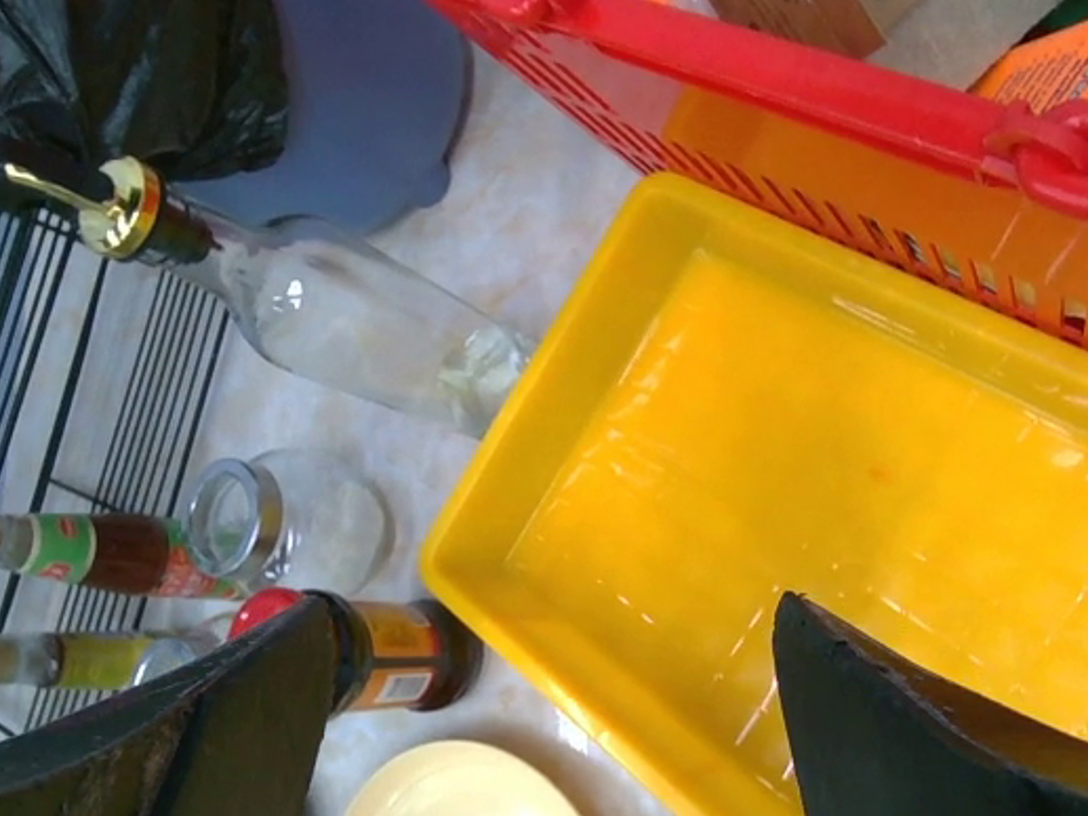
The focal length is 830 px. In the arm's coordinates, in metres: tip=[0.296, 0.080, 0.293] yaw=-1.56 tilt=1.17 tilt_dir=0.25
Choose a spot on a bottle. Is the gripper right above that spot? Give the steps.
Bottle: pixel (125, 554)
Going straight down, the gripper lands at: (856, 668)
Gap right in the picture ≈ -0.406 m
Gap up in the picture ≈ 0.071 m
Picture right, in the arm's axes = (cos(yaw), sin(yaw)) = (cos(-1.56), sin(-1.56)) = (0.011, -1.000)
Picture up, in the arm's axes = (-sin(yaw), cos(yaw)) = (1.000, 0.011)
Move = gap right · picture right + gap up · picture up = -0.406 · (0.011, -1.000) + 0.071 · (1.000, 0.011) = (0.067, 0.407) m
New position = tip + move = (0.296, 0.080) + (0.067, 0.407) = (0.363, 0.487) m
Distance to move = √(0.067² + 0.407²) = 0.412 m
Lined up (within 0.02 m)? 0.412 ≥ 0.02, so no
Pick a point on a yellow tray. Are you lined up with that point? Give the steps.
Yellow tray: pixel (756, 413)
Going straight down, the gripper lands at: (856, 668)
Gap right in the picture ≈ -0.040 m
Gap up in the picture ≈ 0.130 m
Picture right, in the arm's axes = (cos(yaw), sin(yaw)) = (cos(-1.56), sin(-1.56)) = (0.011, -1.000)
Picture up, in the arm's axes = (-sin(yaw), cos(yaw)) = (1.000, 0.011)
Move = gap right · picture right + gap up · picture up = -0.040 · (0.011, -1.000) + 0.130 · (1.000, 0.011) = (0.130, 0.041) m
New position = tip + move = (0.296, 0.080) + (0.130, 0.041) = (0.426, 0.121) m
Distance to move = √(0.130² + 0.041²) = 0.136 m
Lined up (within 0.02 m)? 0.136 ≥ 0.02, so no
